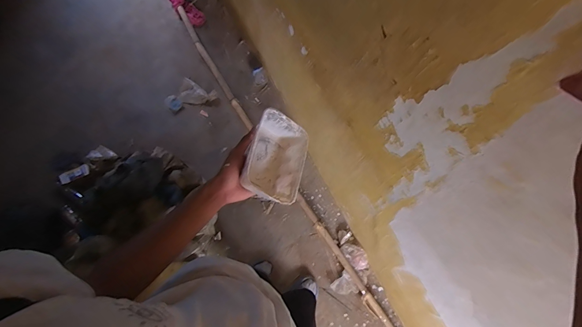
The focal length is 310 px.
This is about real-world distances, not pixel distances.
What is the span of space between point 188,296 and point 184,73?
5.031 ft

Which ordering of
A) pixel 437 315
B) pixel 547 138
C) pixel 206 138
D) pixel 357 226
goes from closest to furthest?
1. pixel 547 138
2. pixel 437 315
3. pixel 357 226
4. pixel 206 138

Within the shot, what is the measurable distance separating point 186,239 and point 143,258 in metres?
0.073

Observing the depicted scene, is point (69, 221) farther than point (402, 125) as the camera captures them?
Yes

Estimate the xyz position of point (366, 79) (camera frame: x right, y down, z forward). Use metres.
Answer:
(0.201, -0.223, 0.827)

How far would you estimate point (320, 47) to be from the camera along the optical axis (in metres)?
1.031

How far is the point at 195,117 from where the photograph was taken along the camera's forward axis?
5.541 feet

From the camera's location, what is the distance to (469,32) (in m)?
0.489

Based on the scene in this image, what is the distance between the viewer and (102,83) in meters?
1.674

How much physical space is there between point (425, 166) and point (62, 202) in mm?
1624

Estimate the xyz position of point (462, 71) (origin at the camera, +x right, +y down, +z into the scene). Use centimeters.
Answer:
(29.4, -15.8, 53.1)

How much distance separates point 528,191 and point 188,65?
168.1 cm

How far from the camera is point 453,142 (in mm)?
625

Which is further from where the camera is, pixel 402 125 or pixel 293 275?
pixel 293 275

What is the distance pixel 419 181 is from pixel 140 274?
2.177 feet

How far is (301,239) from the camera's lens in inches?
60.23

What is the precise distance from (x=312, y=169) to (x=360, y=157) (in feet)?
1.785

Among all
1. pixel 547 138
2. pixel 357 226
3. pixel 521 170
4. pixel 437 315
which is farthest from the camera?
pixel 357 226

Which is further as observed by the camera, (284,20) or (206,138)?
(206,138)

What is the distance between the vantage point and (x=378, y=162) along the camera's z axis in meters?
0.979

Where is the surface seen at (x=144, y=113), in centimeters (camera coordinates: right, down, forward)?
(-79.1, -27.3, 167.7)

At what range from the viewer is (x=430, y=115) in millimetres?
654

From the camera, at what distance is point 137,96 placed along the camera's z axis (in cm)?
168.2
